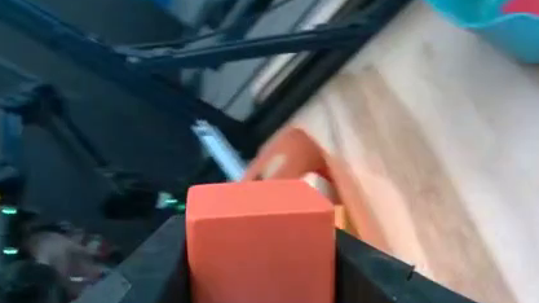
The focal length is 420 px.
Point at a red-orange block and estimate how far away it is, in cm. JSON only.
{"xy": [259, 222], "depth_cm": 8.1}
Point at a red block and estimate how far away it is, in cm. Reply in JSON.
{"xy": [537, 0], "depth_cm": 33.4}
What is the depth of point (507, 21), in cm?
28.2
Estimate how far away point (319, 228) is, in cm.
8.2
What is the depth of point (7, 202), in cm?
51.7
